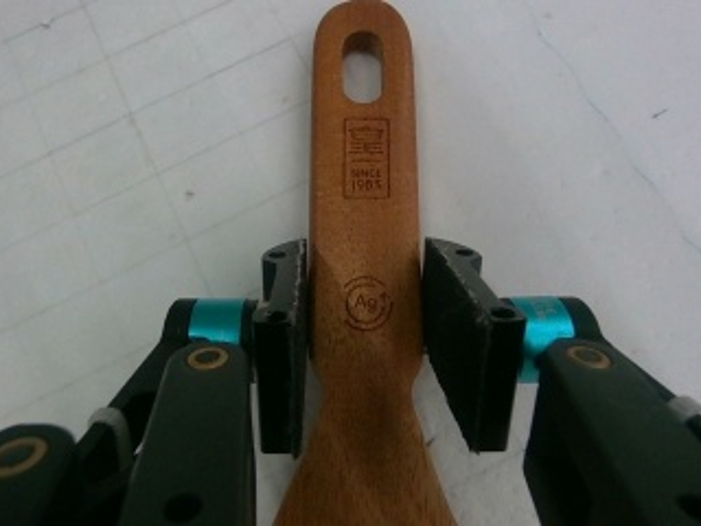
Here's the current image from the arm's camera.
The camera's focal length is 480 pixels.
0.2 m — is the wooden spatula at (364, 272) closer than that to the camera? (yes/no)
yes

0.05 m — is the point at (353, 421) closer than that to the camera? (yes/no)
no

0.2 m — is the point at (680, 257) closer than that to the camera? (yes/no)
yes

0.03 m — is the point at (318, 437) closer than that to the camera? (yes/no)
no

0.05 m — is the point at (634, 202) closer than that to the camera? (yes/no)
no

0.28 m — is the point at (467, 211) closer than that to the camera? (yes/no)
yes

